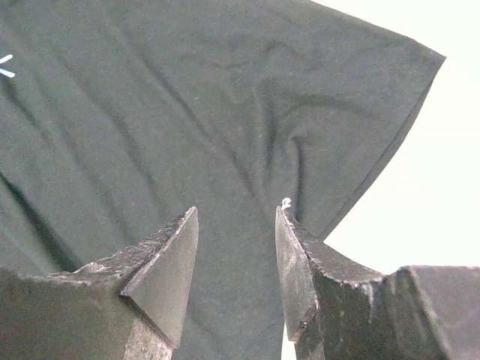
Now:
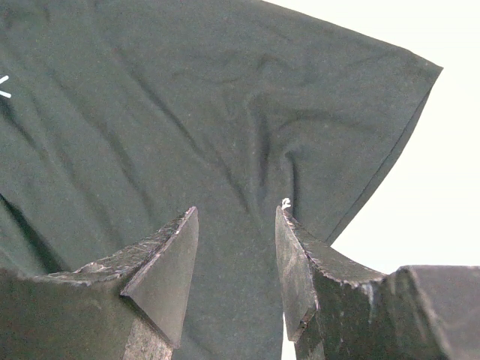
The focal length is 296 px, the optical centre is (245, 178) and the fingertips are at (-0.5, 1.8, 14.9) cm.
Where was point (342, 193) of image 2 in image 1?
[346, 178]
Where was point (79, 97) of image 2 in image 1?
[84, 77]
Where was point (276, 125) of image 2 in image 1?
[283, 110]
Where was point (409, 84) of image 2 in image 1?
[413, 72]
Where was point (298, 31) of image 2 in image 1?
[305, 18]
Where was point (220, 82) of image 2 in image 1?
[228, 66]
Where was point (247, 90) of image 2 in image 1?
[255, 74]
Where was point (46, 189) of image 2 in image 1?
[48, 170]
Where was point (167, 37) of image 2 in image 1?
[176, 20]
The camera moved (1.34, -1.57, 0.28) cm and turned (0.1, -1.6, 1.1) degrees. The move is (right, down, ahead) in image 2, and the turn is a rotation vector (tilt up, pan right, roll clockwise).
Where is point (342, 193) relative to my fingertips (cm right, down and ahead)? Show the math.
Match in image 1: (346, 178)
Lens distortion: small
With the camera's turn undone = (346, 178) rotated by (-0.1, 1.6, -1.1) degrees = (355, 176)
Parallax in y = 176 - 193 = -17 px
Pixels from centre = 176 - 178 = -2 px
Depth = (focal length * move down - pixels from centre * move ahead) / parallax = (296 * (-1.57) - (-2) * 0.28) / (-17) = (-464.72 - (-0.56)) / (-17) = -464.16 / (-17) = 27.3 cm
Right of the camera = (x - centre x) * depth / focal length = (342 - 245) * 27.3 / 296 = 8.9 cm
Down from the camera = (y - centre y) * depth / focal length = (193 - 178) * 27.3 / 296 = 1.4 cm
From the fingertips = (right, down, depth) - fingertips = (8.9, 1.4, 27.3) - (-0.5, 1.8, 14.9) = (9.4, -0.4, 12.4) cm
Is that point where the fingertips would close? no
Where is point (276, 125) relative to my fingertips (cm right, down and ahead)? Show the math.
Match in image 1: (283, 110)
Lens distortion: small
With the camera's turn undone = (283, 110) rotated by (-0.1, 1.6, -1.1) degrees = (290, 109)
Parallax in y = 109 - 125 = -16 px
Pixels from centre = 109 - 178 = -69 px
Depth = (focal length * move down - pixels from centre * move ahead) / parallax = (296 * (-1.57) - (-69) * 0.28) / (-16) = (-464.72 - (-19.32)) / (-16) = -445.4 / (-16) = 27.8 cm
Right of the camera = (x - centre x) * depth / focal length = (276 - 245) * 27.8 / 296 = 2.9 cm
Down from the camera = (y - centre y) * depth / focal length = (125 - 178) * 27.8 / 296 = -5.0 cm
From the fingertips = (right, down, depth) - fingertips = (2.9, -5.0, 27.8) - (-0.5, 1.8, 14.9) = (3.4, -6.8, 12.9) cm
Is that point where the fingertips would close? no
